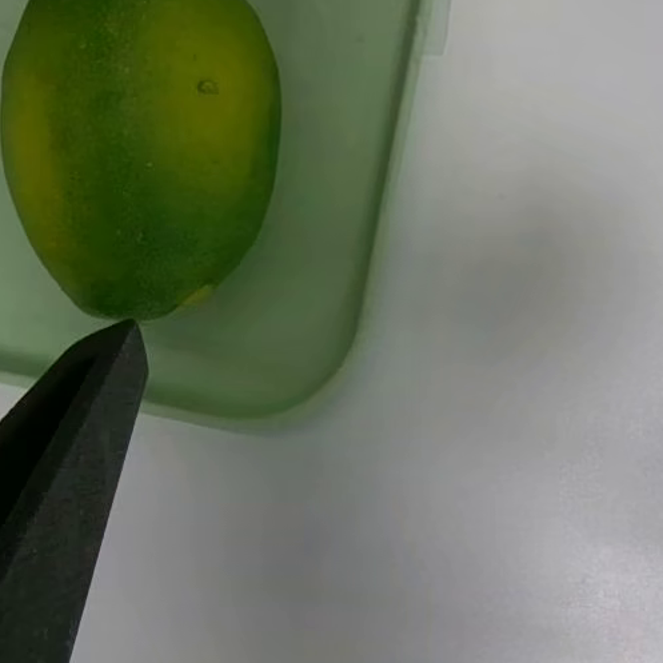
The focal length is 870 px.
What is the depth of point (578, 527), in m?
0.237
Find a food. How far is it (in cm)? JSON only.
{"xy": [143, 96], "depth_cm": 17.5}
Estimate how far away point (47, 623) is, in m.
0.090
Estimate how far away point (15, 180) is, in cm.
18.5
